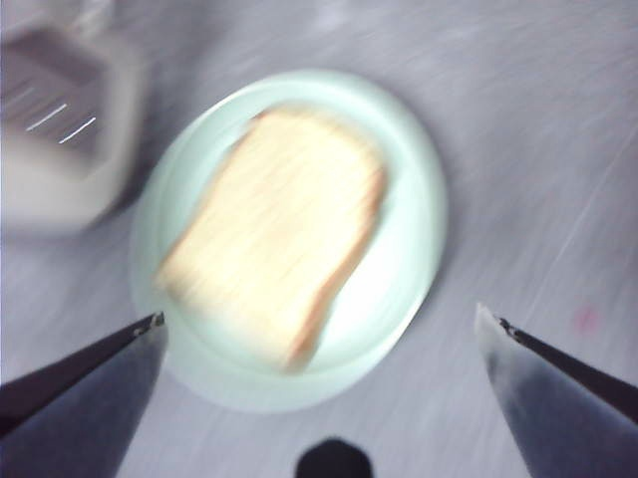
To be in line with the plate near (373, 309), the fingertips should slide 3 centimetres to the right.
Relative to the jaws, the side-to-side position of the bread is 3 centimetres to the left.
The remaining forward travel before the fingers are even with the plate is 11 centimetres.
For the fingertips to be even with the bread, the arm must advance 14 centimetres.
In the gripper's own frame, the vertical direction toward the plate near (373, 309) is down.
